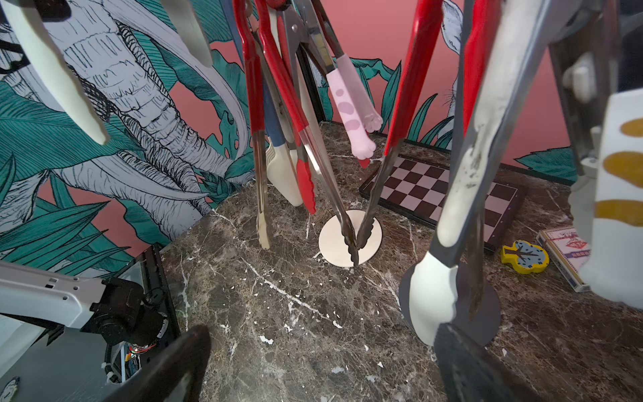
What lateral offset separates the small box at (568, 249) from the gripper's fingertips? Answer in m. Right: 0.372 m.
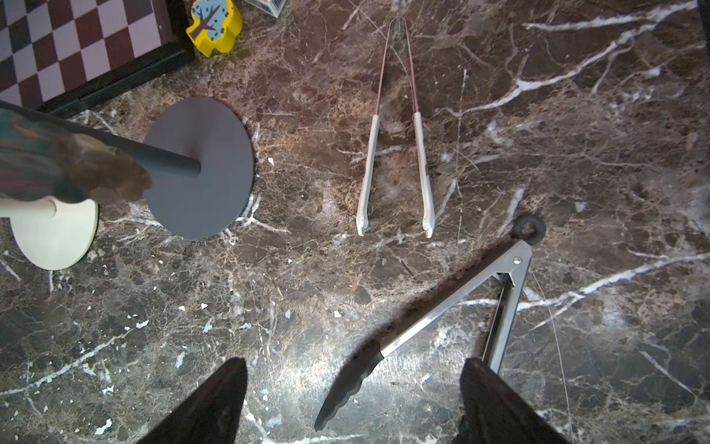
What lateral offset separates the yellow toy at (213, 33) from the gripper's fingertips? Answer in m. Left: 0.141 m.
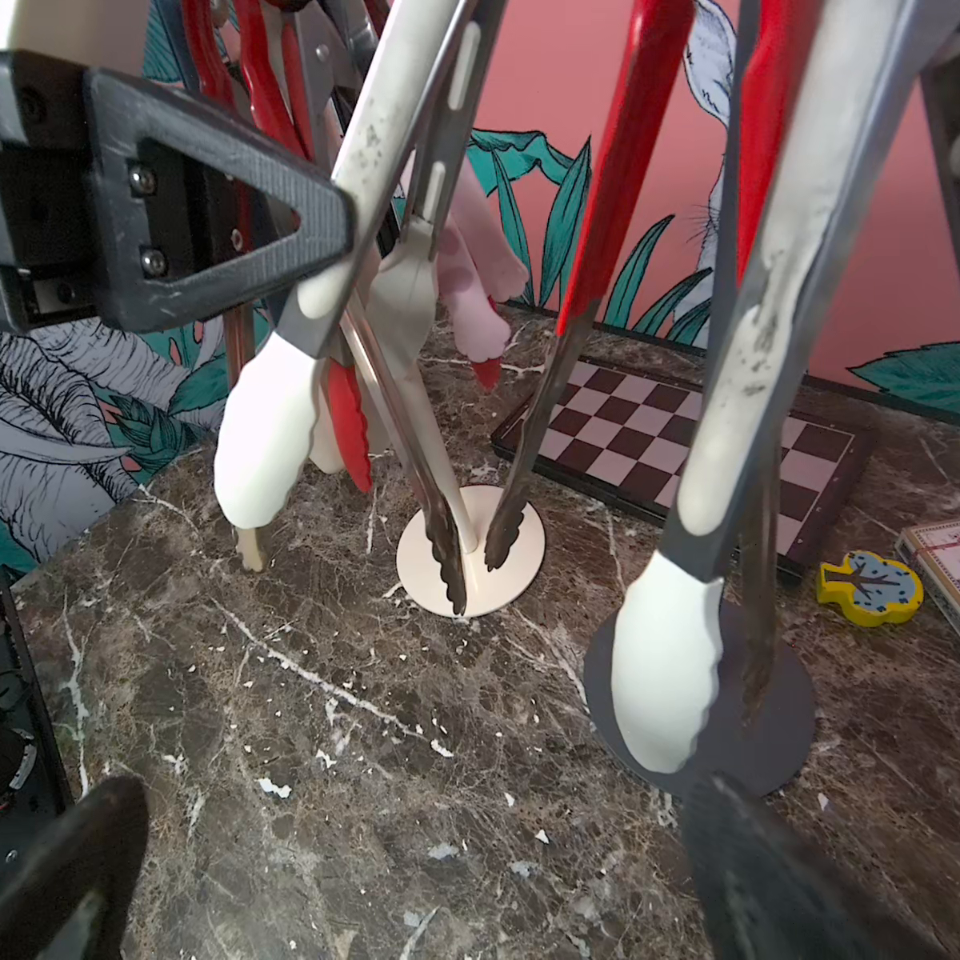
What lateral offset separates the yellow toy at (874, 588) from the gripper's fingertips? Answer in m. Right: 0.318 m.
